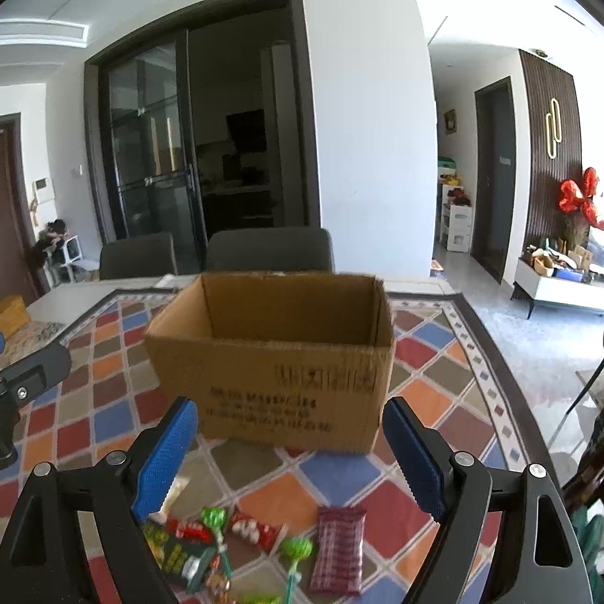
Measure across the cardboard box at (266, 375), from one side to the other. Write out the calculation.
Real span ≈ 19.9 cm
Opposite edges: (263, 442), (273, 274)
Span in pixels = √((273 − 263)² + (442 − 274)²) = 168 px
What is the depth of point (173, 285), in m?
0.758
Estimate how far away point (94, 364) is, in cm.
45.6
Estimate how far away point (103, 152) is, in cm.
144.0
